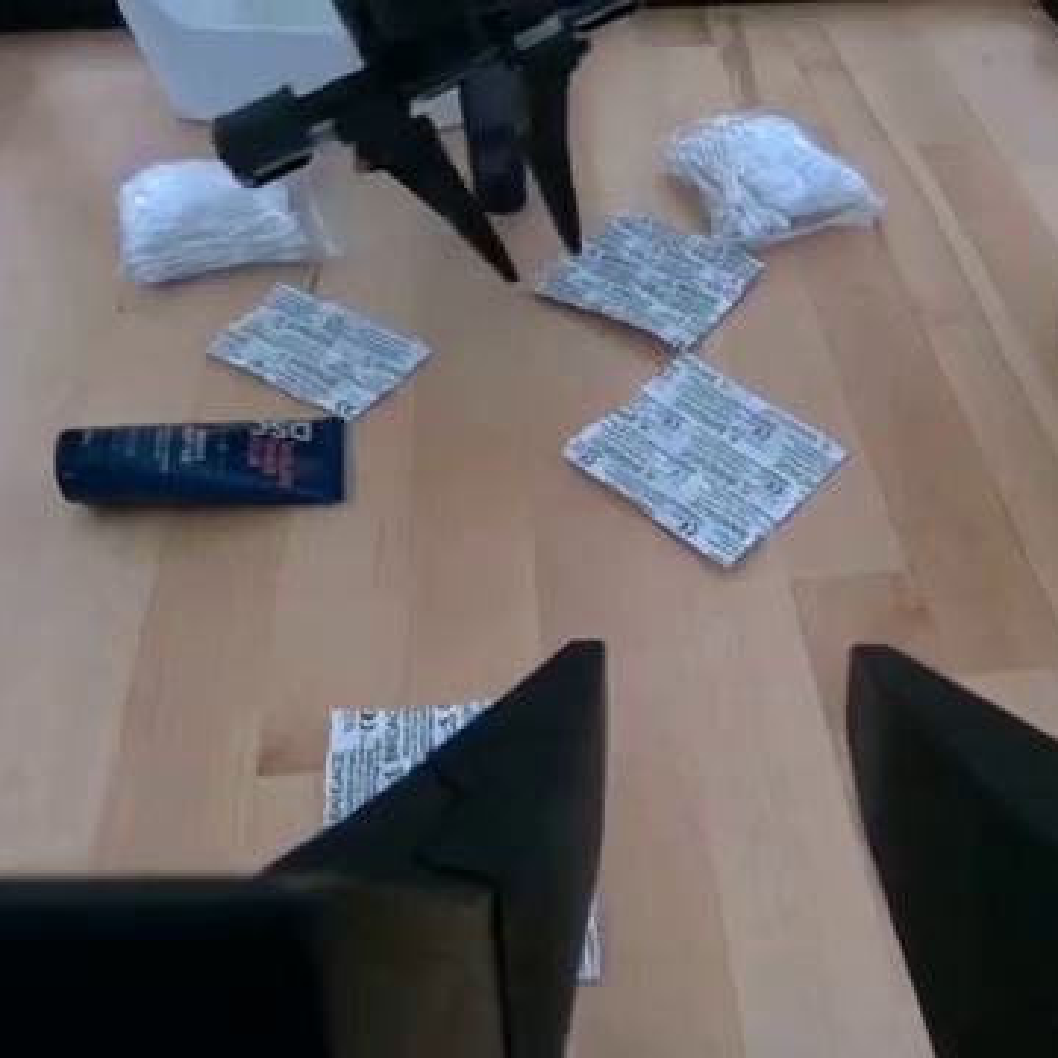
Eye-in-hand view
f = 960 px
Tell me if the small dark tube at (263, 459) would slide into a 2 centimetres opening without touching the sides. Yes or no? -> No.
how far away is the small dark tube at (263, 459) from the camera in this shot
Tell me briefly. -> 37.4 centimetres.
